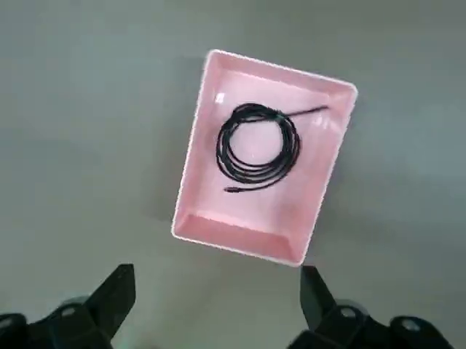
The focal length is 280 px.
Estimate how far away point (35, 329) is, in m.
0.096
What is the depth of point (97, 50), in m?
0.541
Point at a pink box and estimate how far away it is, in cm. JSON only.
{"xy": [267, 223], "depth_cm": 60.4}
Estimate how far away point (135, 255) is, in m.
0.626
